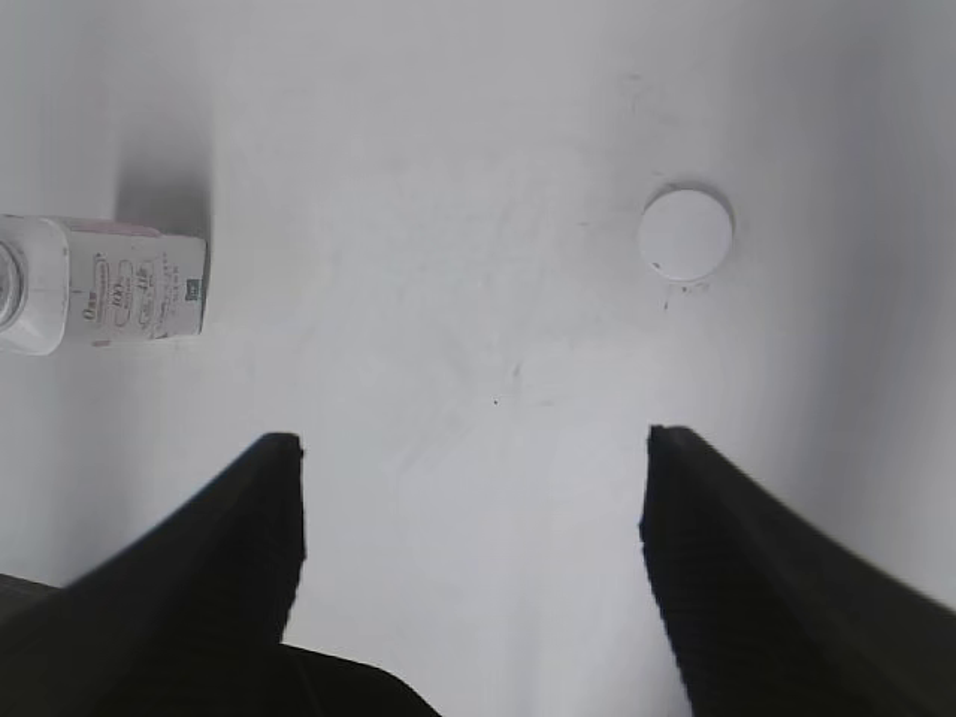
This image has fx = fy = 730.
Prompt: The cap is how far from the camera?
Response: 31.7 centimeters

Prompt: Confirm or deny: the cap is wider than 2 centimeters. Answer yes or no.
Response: yes

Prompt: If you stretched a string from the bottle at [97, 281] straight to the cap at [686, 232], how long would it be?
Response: 25.6 centimeters

